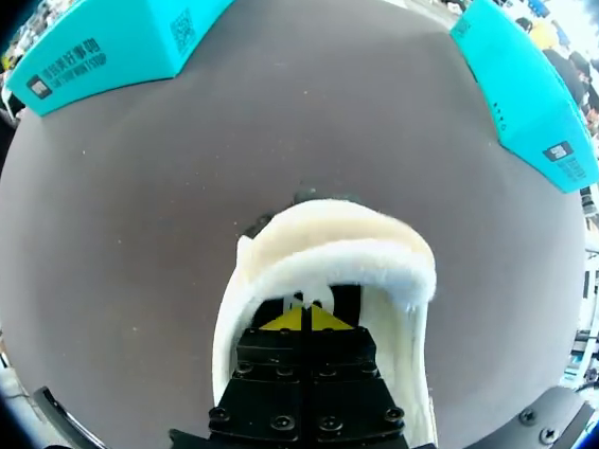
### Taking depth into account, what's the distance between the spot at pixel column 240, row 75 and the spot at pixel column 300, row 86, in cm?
6.1 centimetres

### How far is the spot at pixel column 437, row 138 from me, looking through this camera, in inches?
7.3 inches

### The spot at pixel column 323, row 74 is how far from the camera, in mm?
184 millimetres

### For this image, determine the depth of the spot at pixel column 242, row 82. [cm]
17.4 centimetres

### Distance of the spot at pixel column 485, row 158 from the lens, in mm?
191 millimetres

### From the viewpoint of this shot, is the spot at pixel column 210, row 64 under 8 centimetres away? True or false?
false

